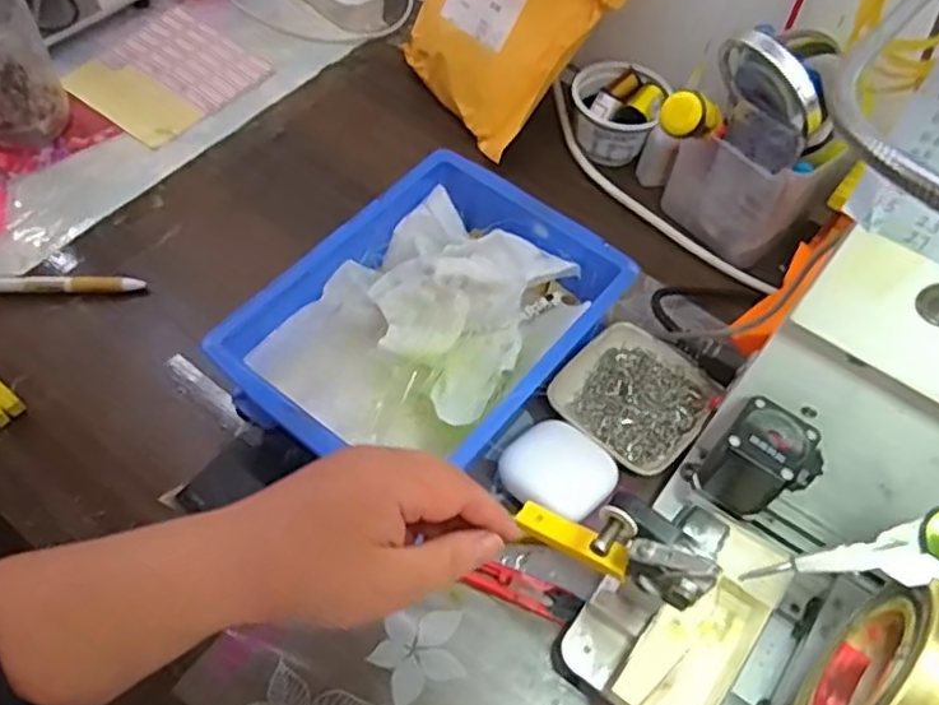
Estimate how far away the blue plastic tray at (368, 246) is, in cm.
50.6
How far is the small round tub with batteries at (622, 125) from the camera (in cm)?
63.0
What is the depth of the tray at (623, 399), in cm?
51.4
